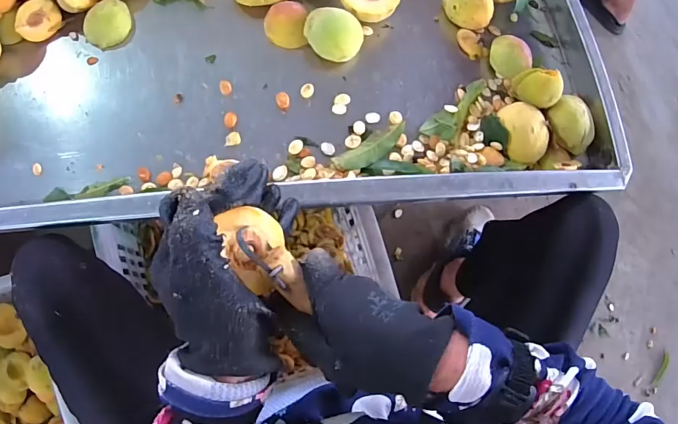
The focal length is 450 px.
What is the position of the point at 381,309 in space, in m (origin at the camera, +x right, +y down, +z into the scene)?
(0.027, 0.061, 0.277)

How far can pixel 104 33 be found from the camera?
1.431 feet

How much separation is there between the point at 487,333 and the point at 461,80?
319 millimetres

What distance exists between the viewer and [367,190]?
398 mm

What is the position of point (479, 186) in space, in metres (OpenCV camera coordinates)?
(0.132, -0.025, 0.406)

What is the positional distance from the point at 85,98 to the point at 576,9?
1.999ft

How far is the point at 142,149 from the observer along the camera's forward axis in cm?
42.6

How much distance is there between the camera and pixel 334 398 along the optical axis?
0.365 metres

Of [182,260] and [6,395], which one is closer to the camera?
[182,260]

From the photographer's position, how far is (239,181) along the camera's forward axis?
0.285 m

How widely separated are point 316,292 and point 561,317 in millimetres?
294

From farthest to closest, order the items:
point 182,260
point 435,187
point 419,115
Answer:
point 419,115 → point 435,187 → point 182,260

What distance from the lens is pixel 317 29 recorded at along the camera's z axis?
0.442 m

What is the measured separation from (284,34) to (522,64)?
271mm

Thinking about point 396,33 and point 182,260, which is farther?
point 396,33

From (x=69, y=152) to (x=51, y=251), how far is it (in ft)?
0.413

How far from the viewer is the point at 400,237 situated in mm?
845

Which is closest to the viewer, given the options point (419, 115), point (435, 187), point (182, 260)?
point (182, 260)

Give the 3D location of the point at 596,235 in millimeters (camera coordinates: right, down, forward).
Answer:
(275, 22, 422)

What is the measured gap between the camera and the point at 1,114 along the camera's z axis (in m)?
0.412

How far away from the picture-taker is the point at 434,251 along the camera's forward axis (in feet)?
2.780

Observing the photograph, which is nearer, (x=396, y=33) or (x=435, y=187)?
(x=435, y=187)

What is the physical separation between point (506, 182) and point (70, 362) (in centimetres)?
43.4
